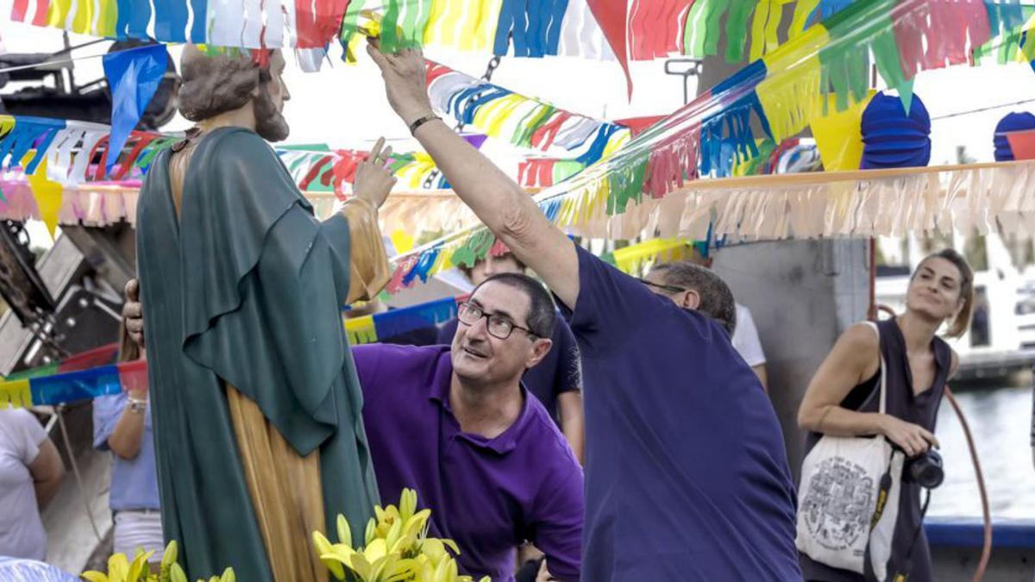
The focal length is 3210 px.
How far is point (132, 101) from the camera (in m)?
8.61
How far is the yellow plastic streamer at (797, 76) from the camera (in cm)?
829.1
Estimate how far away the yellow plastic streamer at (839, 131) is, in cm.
1178.6
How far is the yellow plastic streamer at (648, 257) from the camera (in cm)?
1493.7
